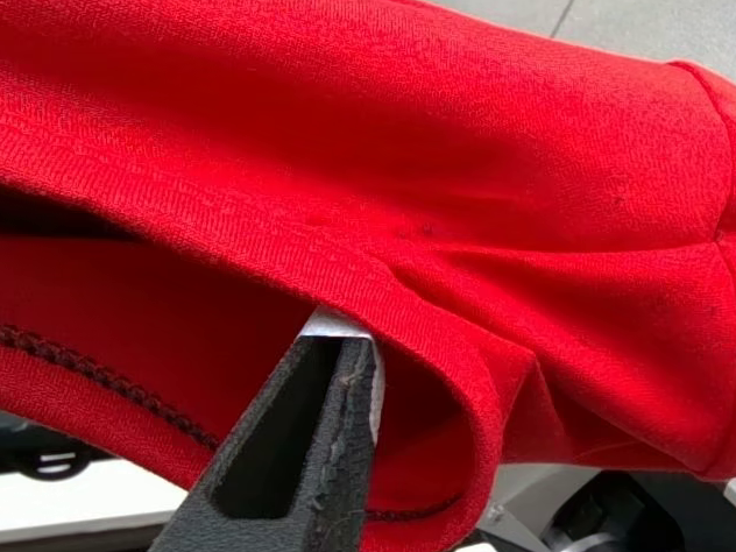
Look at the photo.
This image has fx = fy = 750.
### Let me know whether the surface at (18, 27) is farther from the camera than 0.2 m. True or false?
False.

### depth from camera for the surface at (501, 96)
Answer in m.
The depth of the surface at (501, 96) is 0.143 m.

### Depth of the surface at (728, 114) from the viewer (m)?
The range from the camera to the surface at (728, 114) is 0.167 m.

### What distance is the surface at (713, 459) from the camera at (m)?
The surface at (713, 459) appears at a camera distance of 0.176 m.

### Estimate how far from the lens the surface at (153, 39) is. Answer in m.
The distance between the lens and the surface at (153, 39) is 0.128 m.

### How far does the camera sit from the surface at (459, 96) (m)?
The depth at the surface at (459, 96) is 0.140 m.

